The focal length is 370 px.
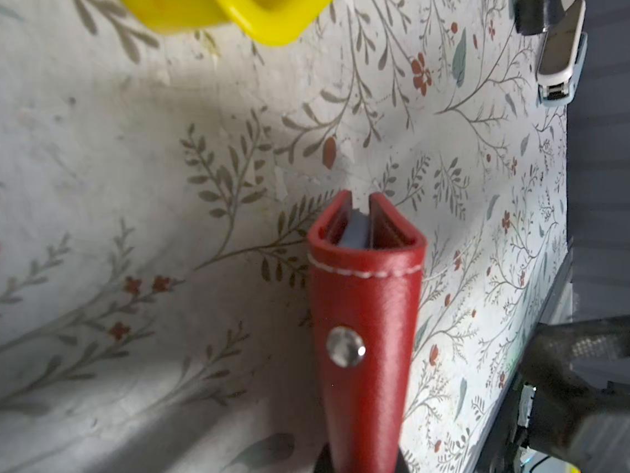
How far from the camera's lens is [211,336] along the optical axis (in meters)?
0.107

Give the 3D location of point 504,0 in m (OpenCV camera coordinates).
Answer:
(0.138, -0.160, 0.261)

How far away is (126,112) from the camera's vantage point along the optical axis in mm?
90

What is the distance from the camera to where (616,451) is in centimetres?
7.0

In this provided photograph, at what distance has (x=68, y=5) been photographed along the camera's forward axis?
0.082m

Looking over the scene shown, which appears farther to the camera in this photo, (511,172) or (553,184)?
(553,184)

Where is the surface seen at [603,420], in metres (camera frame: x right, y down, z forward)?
(0.060, 0.035, 0.069)

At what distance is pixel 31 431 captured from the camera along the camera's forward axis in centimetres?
8.0

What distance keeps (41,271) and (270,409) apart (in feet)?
0.244

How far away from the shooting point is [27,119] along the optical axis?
7.8cm

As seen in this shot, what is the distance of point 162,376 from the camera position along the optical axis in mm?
97

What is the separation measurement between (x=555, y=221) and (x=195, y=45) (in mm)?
464

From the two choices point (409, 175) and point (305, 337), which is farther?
point (409, 175)

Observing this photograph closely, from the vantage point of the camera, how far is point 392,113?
16.6 cm

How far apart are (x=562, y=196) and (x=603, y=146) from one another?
0.096 meters

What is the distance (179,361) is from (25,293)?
3.6 cm

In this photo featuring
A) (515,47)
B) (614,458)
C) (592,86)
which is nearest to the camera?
(614,458)

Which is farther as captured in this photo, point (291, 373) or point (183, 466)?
point (291, 373)

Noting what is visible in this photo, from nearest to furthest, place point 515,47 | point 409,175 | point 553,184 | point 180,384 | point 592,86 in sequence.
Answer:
1. point 180,384
2. point 409,175
3. point 515,47
4. point 553,184
5. point 592,86

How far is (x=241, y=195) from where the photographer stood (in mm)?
112

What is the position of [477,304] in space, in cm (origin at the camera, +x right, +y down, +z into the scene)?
(11.6, 4.6, 25.2)

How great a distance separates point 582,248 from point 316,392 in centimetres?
56.1

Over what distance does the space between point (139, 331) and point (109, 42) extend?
0.198 feet
